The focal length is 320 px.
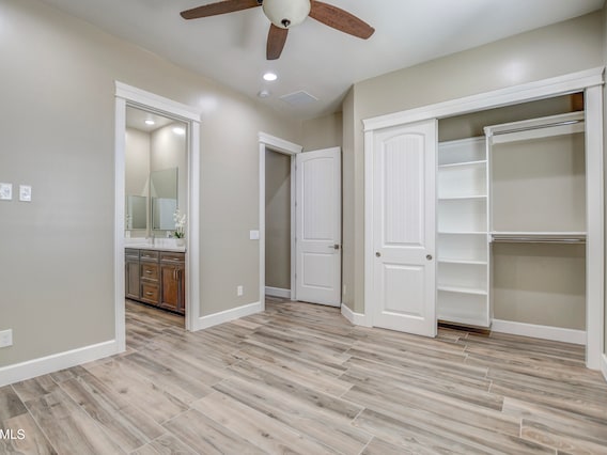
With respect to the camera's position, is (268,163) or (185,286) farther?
(268,163)

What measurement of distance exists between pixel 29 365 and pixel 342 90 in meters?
4.19

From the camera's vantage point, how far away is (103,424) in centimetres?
186

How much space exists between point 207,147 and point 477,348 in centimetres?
356

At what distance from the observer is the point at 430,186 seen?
3505 mm

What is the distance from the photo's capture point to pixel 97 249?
278 cm

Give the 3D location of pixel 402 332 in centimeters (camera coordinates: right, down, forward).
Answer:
(109, 117, 365)

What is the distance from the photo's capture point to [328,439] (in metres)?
1.79

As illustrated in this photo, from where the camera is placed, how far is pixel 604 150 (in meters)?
2.66

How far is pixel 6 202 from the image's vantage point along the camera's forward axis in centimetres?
229

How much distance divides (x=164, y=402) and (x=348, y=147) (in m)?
3.39

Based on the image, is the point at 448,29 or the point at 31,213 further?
the point at 448,29

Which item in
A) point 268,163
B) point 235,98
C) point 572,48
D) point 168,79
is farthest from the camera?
point 268,163

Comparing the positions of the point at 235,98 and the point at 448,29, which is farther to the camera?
the point at 235,98

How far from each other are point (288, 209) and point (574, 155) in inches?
144

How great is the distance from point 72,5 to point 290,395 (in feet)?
11.2

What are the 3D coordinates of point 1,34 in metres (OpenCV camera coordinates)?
(-2.20, -1.40, 2.27)

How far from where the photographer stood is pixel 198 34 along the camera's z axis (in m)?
2.90

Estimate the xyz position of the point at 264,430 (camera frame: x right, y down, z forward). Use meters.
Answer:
(-0.23, 1.17, 1.85)

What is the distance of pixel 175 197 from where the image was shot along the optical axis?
538cm

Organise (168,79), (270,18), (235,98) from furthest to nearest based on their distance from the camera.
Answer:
1. (235,98)
2. (168,79)
3. (270,18)

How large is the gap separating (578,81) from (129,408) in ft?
13.9

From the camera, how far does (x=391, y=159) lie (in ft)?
12.2
